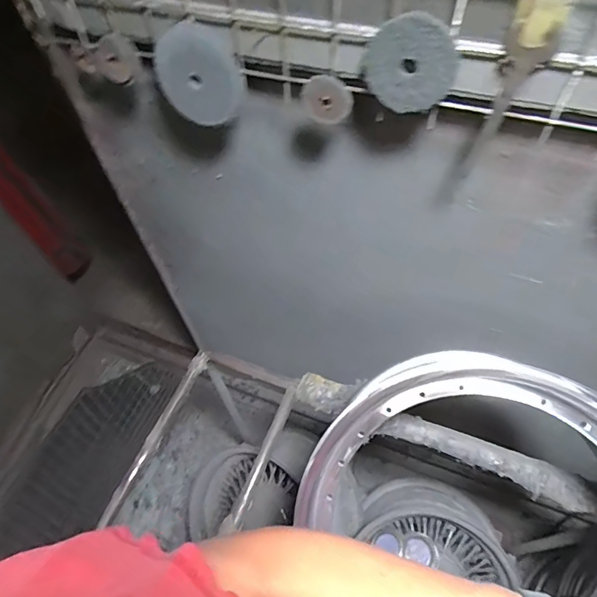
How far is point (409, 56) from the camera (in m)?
0.397
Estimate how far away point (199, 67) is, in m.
0.489
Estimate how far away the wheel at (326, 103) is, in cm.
47.1
